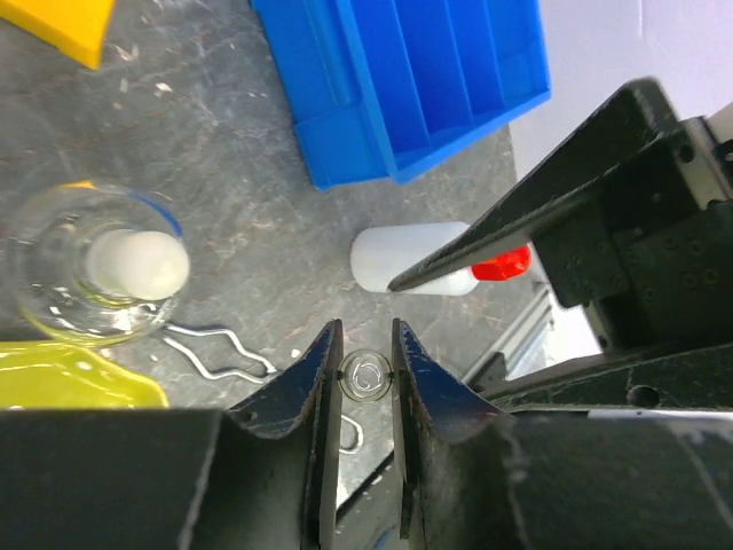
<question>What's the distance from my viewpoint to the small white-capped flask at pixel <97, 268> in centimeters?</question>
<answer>about 17.9 centimetres</answer>
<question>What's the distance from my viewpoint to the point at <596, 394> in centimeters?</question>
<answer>about 15.8 centimetres</answer>
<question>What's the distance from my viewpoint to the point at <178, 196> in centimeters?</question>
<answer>about 27.8 centimetres</answer>
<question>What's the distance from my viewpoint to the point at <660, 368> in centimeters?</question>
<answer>about 14.5 centimetres</answer>
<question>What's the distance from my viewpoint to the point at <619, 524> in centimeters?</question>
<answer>about 3.0 centimetres</answer>
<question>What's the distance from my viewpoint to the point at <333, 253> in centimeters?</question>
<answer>about 38.1 centimetres</answer>
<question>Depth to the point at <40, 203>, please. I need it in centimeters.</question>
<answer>about 19.9 centimetres</answer>
